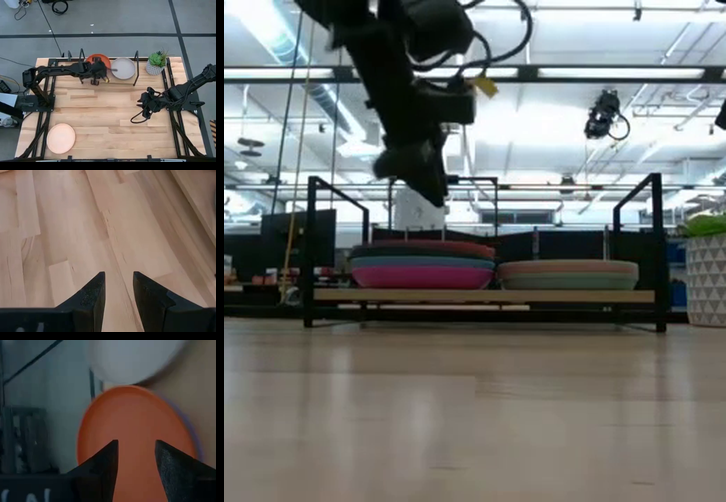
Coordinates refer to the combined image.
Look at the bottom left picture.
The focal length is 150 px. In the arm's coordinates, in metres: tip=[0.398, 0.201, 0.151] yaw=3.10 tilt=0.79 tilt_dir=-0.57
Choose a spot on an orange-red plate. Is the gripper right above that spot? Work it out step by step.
Orange-red plate: pixel (134, 425)
Spot straight below the gripper: (182, 438)
Offset right in the picture: about -0.071 m
Offset up in the picture: about 0.016 m
Picture right, in the arm's axes = (cos(yaw), sin(yaw)) = (cos(3.10), sin(3.10)) = (-0.999, 0.042)
Picture up, in the arm's axes = (-sin(yaw), cos(yaw)) = (-0.042, -0.999)
Move = offset right * picture right + offset up * picture up = -0.071 * (-0.999, 0.042) + 0.016 * (-0.042, -0.999) = (0.070, -0.019) m
Goal = tip + move = (0.398, 0.201) + (0.070, -0.019) = (0.468, 0.182) m
Distance to move = sqrt(0.070^2 + (-0.019)^2) = 0.073 m
Lined up (within 0.02 m)? 0.073 >= 0.02, so no
